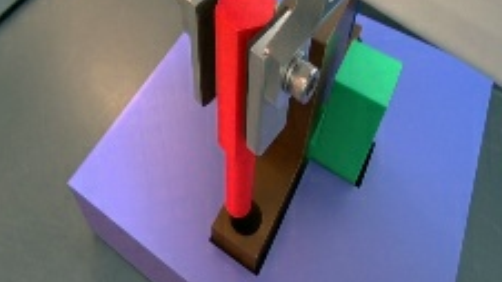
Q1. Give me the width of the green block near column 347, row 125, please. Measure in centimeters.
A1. Maybe 2.6 cm.

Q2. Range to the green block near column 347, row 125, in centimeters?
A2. 20.0 cm, roughly.

